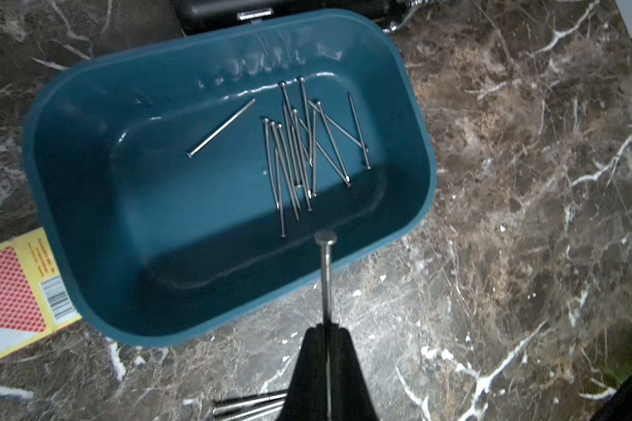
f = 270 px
- teal storage box in view: Yes
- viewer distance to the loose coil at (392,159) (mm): Can't see any loose coil
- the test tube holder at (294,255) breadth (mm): Not found
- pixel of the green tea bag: Not in frame
